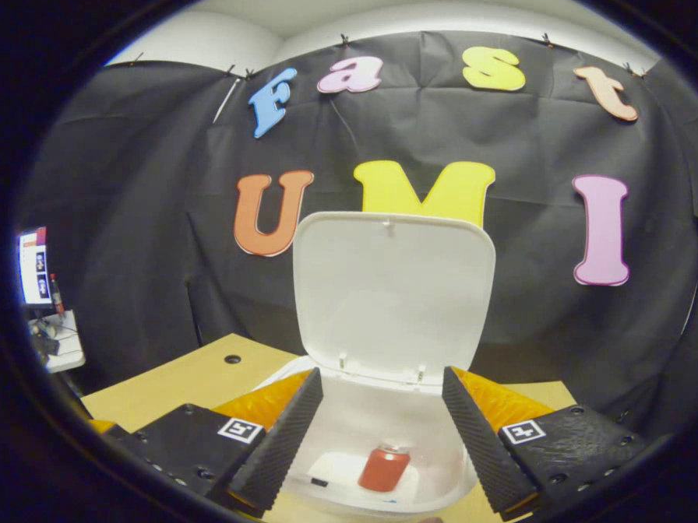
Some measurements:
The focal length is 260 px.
Not the pixel distance, the real one: how far is pixel [444, 228] from the lid at [394, 290]? In inches, please.
Answer:
about 3.1 in
How far into the scene is the lid at [394, 290], counting from the camera? In inches, please.
Answer:
about 8.7 in
Pixel [498, 325] is how far from the camera? In inches, please.
Answer:
about 19.0 in
Pixel [498, 325] to pixel [469, 124], how far? In inches, please.
Answer:
about 22.7 in
